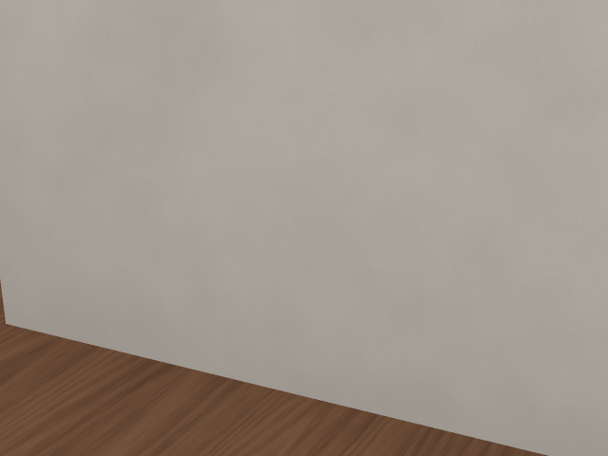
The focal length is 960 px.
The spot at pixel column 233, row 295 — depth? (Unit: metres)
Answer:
Around 0.332 m.
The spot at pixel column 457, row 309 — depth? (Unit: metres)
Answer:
Around 0.298 m.
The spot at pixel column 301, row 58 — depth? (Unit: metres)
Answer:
Around 0.290 m.
